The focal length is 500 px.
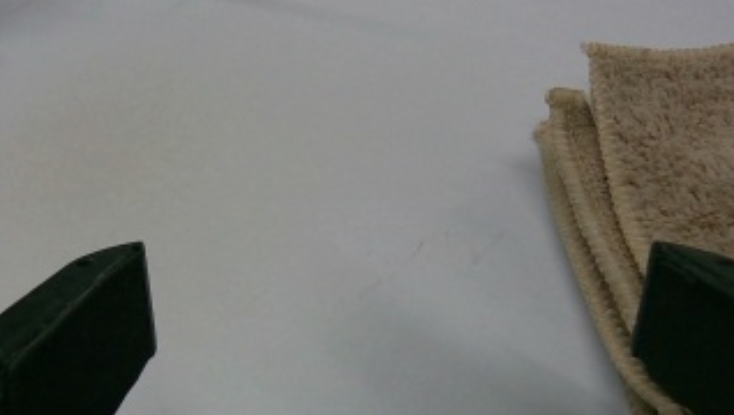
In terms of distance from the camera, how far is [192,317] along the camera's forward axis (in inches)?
6.52

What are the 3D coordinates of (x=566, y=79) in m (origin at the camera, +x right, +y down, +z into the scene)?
(0.078, -0.050, 0.202)

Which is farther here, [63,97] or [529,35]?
[63,97]

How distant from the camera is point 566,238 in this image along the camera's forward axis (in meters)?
0.149

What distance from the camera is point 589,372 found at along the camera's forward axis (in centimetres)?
12.8

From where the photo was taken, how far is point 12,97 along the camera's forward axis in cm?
30.6

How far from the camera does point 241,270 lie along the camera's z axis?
17.4 cm

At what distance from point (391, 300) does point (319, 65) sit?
0.458 ft

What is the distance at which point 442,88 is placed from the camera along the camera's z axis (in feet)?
0.706

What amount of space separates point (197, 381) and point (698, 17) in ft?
0.765

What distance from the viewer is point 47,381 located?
0.200 feet

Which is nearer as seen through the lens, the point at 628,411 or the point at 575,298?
the point at 628,411

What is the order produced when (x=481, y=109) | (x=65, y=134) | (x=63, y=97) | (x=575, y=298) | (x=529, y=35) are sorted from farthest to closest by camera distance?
(x=63, y=97) → (x=65, y=134) → (x=529, y=35) → (x=481, y=109) → (x=575, y=298)

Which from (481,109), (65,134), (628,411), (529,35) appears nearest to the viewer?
(628,411)

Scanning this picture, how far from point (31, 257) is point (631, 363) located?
0.221 m

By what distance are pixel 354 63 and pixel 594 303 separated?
15.9cm

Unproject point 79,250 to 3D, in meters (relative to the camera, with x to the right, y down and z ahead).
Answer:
(-0.118, 0.017, 0.200)

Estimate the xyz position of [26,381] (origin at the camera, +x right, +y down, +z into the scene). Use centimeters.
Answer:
(-4.1, 2.1, 5.7)

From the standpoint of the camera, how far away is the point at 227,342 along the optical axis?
0.157 meters

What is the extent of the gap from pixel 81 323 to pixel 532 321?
0.113 m

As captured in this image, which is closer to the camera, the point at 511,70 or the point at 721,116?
the point at 721,116

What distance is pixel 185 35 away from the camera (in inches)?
12.00

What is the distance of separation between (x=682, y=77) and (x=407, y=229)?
0.319ft
